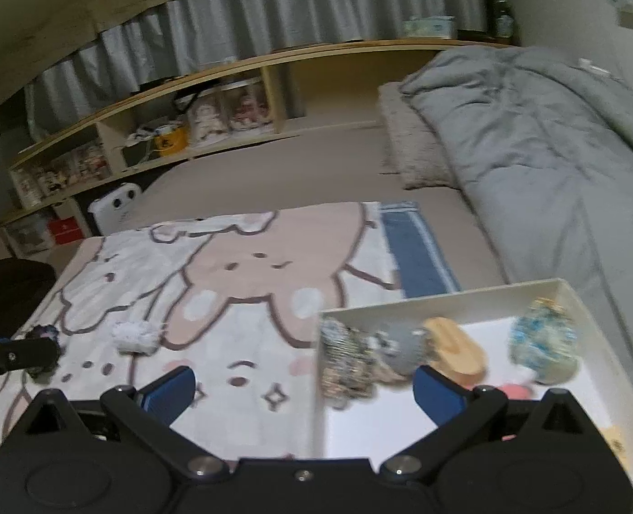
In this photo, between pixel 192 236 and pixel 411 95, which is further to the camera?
pixel 411 95

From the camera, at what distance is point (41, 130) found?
1.314 m

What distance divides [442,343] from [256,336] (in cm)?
23.0

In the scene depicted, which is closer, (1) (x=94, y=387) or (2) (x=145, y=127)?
(1) (x=94, y=387)

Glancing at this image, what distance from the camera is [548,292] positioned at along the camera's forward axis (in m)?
0.346

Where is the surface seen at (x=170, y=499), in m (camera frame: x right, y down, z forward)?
(-0.024, 0.039, 0.041)

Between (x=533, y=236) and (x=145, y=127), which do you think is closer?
(x=533, y=236)

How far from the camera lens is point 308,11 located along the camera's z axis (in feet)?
3.589

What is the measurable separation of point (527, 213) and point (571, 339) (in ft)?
0.716

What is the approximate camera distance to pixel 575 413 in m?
0.062

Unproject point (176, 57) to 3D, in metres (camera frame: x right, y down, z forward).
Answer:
(-0.590, -0.876, 1.182)

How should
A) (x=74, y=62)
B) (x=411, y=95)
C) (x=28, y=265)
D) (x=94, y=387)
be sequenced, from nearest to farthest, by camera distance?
(x=94, y=387)
(x=411, y=95)
(x=28, y=265)
(x=74, y=62)

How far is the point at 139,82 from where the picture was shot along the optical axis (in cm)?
125.1

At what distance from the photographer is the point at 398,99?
2.717 feet

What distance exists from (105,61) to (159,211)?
106.8 centimetres

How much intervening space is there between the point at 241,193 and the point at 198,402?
22.63 inches

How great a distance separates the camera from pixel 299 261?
21.12 inches

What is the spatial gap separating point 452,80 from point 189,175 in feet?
2.653

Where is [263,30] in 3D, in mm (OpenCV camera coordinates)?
(-205, -927, 1134)

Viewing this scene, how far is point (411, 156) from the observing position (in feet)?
2.437

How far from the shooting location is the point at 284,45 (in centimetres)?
117.1

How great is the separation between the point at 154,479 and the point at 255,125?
1238 millimetres

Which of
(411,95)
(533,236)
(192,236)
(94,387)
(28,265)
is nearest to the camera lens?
(94,387)
